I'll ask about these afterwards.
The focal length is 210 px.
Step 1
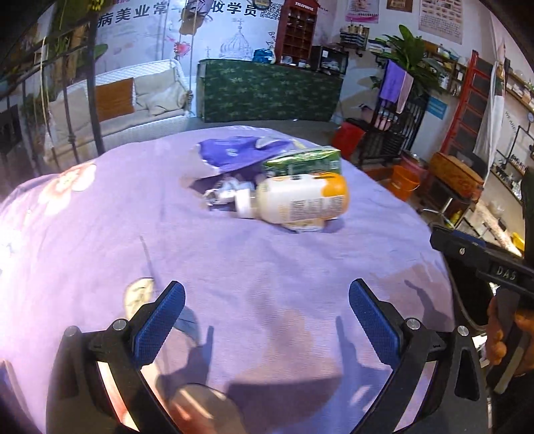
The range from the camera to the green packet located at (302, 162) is 28.7 centimeters.
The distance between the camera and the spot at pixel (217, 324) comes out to 15.3 centimeters.
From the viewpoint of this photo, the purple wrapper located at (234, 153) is 30.9 centimeters away.
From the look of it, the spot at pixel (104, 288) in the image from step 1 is 15.0 centimeters from the camera.
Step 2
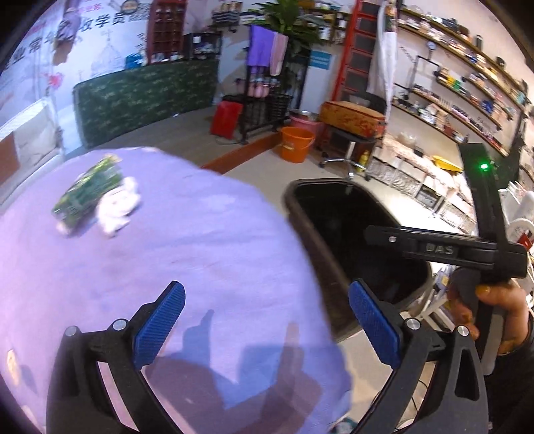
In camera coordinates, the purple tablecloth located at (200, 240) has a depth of 20.1 centimeters.
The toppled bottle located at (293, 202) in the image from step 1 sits 23.8 centimeters from the camera.
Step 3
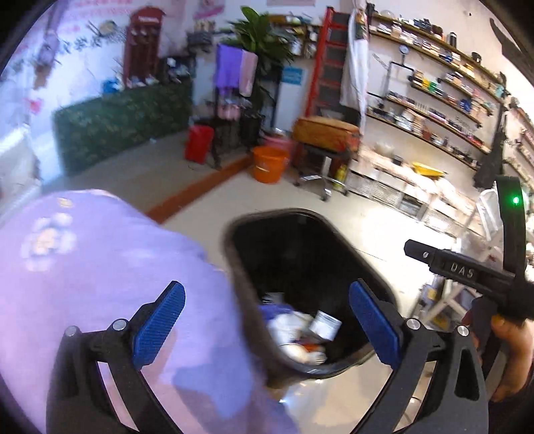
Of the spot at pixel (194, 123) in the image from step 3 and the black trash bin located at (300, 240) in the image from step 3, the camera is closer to the black trash bin located at (300, 240) in the image from step 3.
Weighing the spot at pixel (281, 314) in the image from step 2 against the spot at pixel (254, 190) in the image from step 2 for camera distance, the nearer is the spot at pixel (281, 314) in the image from step 2.
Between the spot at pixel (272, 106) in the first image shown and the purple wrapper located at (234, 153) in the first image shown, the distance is 222.9 centimeters.
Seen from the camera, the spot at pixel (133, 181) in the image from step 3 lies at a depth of 130.1 centimeters.
